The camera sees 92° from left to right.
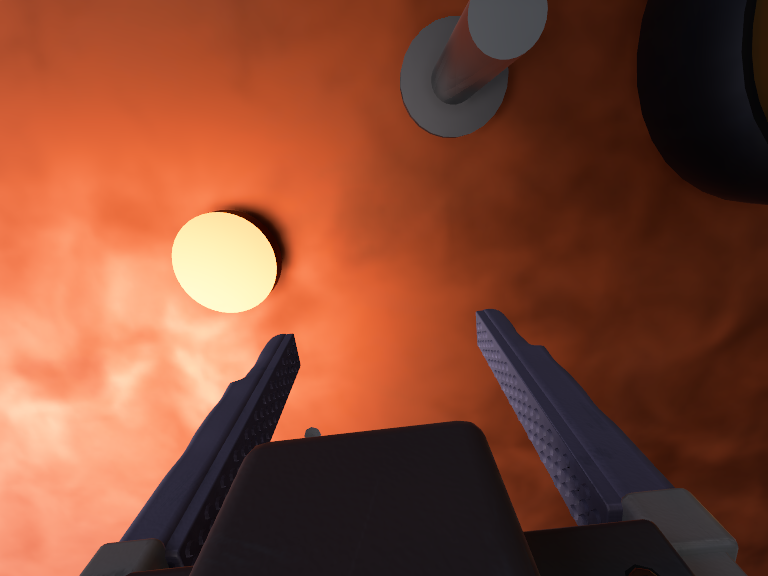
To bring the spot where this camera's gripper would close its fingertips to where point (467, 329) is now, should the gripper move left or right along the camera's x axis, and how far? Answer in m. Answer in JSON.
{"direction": "right", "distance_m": 0.053}

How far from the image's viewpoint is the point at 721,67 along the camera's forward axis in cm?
15.2

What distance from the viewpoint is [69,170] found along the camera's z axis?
209 millimetres

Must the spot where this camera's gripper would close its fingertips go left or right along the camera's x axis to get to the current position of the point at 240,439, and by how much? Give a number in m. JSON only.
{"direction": "left", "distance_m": 0.041}

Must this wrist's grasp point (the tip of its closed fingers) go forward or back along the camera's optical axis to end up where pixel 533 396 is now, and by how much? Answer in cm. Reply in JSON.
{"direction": "back", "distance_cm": 6.5}

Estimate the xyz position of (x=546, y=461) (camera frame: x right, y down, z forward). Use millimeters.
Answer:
(42, 45, 95)

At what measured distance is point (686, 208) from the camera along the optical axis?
0.219 metres

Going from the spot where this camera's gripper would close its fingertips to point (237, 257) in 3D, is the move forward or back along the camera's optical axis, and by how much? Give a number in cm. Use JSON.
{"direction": "forward", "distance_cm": 4.6}

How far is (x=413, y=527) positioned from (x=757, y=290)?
30.9 centimetres

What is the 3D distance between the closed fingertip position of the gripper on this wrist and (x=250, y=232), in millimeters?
102

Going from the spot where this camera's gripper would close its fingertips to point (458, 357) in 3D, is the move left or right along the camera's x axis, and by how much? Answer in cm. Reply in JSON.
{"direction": "right", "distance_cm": 4.9}

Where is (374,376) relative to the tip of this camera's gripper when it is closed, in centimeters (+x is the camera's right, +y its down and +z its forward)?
(-0.8, 3.7, 8.4)

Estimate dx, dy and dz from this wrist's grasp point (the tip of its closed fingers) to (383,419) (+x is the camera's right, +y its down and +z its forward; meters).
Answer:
(-0.001, 0.070, 0.095)

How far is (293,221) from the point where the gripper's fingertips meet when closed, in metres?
0.098

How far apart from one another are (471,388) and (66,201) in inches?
10.82

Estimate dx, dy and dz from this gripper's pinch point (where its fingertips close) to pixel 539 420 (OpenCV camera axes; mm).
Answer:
(41, 13, -68)

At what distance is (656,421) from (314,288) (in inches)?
10.20

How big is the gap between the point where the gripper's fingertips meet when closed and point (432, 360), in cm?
9.0

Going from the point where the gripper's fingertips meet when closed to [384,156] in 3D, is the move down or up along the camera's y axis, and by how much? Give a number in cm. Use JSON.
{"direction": "up", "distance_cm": 9.7}

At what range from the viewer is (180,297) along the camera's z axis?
0.233m
